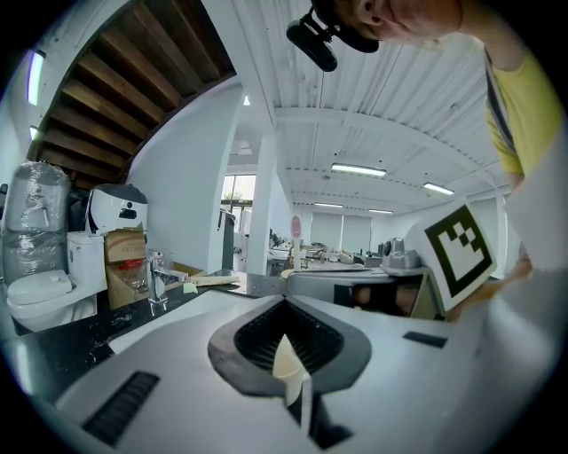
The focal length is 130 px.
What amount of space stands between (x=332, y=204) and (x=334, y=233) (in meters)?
1.436

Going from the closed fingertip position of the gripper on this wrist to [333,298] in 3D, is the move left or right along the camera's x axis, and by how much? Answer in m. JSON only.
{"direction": "right", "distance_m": 0.036}

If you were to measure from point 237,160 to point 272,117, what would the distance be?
17.161ft

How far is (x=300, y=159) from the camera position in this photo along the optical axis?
2978 millimetres

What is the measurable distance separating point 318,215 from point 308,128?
374.8 cm

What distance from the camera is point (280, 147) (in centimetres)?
231.0

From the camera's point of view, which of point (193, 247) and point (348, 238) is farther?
point (348, 238)

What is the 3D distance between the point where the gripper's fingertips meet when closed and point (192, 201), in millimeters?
1200

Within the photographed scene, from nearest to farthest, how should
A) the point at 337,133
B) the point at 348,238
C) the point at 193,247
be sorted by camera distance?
the point at 193,247 → the point at 337,133 → the point at 348,238

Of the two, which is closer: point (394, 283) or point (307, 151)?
point (394, 283)

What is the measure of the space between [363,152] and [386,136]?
2.041 feet

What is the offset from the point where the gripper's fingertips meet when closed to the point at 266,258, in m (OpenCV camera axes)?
(-0.254, 0.412, 1.856)

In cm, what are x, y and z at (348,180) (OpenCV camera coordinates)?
(180.2, -130.4, 338.2)

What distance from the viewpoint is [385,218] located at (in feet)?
16.399

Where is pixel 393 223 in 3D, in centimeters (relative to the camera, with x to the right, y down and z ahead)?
(483.3, -19.5, 490.0)

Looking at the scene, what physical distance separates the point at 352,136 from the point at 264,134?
1560 mm

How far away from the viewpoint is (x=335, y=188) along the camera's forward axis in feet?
13.618

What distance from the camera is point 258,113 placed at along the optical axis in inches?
58.14

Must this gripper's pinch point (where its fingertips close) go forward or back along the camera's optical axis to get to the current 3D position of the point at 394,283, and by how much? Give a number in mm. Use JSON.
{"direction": "back", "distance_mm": 25}

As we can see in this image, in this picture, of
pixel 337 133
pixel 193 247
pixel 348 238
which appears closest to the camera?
pixel 193 247

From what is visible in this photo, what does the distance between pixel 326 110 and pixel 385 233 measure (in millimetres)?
5584

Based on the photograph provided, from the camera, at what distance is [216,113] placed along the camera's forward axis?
1062mm

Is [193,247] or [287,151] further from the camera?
[287,151]

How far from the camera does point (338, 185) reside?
12.827ft

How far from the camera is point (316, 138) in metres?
2.204

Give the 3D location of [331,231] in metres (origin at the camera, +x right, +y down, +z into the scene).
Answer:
(2.006, 0.184, 5.374)

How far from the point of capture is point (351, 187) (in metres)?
3.884
